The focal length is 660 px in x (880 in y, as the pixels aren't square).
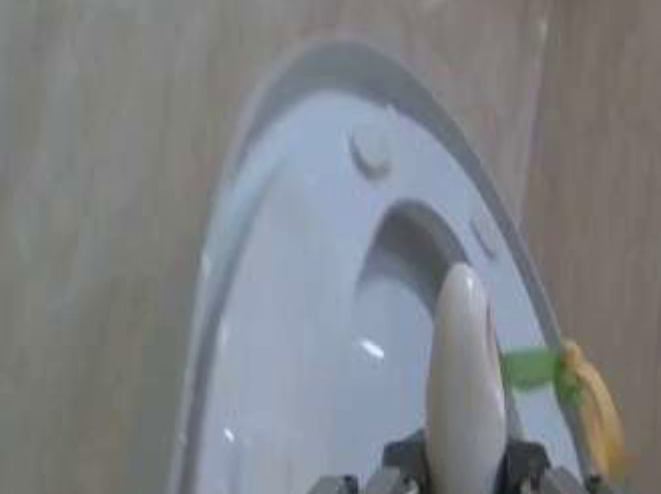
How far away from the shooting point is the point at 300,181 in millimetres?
441

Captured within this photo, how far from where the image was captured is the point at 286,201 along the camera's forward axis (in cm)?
42.5

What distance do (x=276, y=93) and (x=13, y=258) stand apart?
0.300m

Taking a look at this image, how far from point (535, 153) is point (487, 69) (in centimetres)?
15.1

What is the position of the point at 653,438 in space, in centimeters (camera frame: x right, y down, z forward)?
(42.6, 19.1, 80.7)

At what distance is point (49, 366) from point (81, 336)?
3.3 centimetres

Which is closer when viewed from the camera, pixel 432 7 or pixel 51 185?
pixel 51 185

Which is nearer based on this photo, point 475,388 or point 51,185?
point 475,388

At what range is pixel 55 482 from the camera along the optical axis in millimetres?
624

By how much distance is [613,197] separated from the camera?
3.135 feet

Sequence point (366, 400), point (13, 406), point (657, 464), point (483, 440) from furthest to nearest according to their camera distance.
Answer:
1. point (657, 464)
2. point (13, 406)
3. point (366, 400)
4. point (483, 440)

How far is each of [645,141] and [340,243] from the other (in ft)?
2.272

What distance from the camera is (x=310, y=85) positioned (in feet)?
1.615

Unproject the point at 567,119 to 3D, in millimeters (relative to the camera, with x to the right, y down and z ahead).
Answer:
(402, -164, 1069)

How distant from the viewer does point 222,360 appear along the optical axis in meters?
0.354

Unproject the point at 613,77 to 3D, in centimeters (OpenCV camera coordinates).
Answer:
(46.3, -21.0, 101.6)

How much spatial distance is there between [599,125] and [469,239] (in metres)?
0.586

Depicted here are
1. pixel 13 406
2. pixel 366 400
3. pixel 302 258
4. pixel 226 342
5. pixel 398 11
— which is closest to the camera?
pixel 226 342

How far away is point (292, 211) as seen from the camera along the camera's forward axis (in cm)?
42.6

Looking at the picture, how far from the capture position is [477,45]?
103.1 centimetres

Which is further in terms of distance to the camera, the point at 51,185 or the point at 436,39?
the point at 436,39

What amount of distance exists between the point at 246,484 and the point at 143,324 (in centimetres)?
37.6

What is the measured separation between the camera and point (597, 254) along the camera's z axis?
3.122ft
